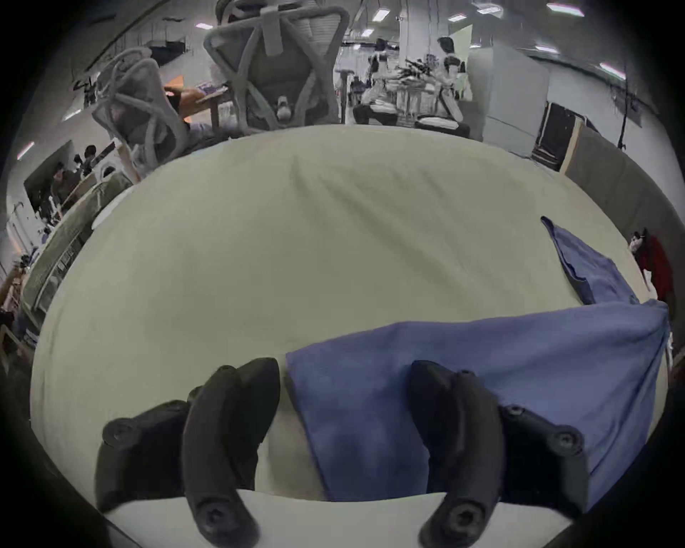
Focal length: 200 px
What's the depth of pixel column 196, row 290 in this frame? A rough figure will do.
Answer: 0.14 metres
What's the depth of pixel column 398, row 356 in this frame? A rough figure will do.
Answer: 0.10 metres
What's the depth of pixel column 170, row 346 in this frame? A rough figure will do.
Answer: 0.11 metres
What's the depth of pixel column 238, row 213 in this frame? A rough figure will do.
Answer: 0.20 metres
